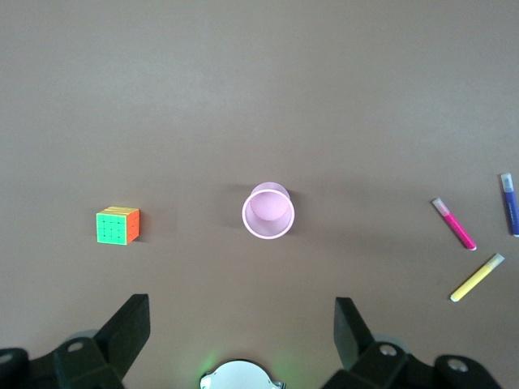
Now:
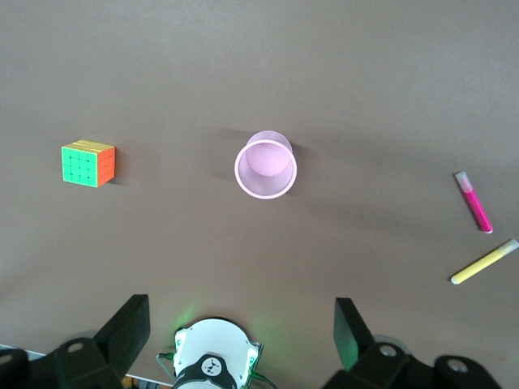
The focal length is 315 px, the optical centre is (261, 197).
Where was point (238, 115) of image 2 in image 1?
[241, 172]
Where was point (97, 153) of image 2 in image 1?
[126, 215]
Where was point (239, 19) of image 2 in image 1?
[235, 98]
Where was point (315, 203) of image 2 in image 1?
[314, 239]
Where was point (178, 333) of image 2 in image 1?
[202, 380]
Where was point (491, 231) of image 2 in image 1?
[475, 248]
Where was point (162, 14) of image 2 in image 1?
[174, 101]
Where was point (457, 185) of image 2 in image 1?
[436, 210]
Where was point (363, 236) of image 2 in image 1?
[362, 265]
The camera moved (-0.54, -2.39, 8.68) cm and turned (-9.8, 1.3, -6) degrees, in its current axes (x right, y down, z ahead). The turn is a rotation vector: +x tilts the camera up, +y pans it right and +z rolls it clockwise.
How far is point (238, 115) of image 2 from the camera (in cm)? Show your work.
Same point in image 1: (241, 172)
Lens distortion: small
Without the rotation = (241, 172) rotated by (9.8, -1.3, 6) degrees = (239, 114)
Disparity in x = 239 - 238 = 1 px, too small to triangulate
Depth ≈ 52.0 cm
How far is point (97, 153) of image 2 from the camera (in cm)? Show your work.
Same point in image 1: (126, 215)
Lens distortion: small
Without the rotation = (126, 215) rotated by (9.8, -1.3, 6) degrees = (118, 146)
Disparity in x = 118 - 97 = 21 px
Pixels from centre = 118 - 261 = -143 px
Depth = (focal length × move right - pixels from centre × move ahead) / disparity = (315 × (-0.54) - (-143) × 8.68) / 21 = (-170.1 - (-1241.24)) / 21 = 1071.14 / 21 = 51.0 cm
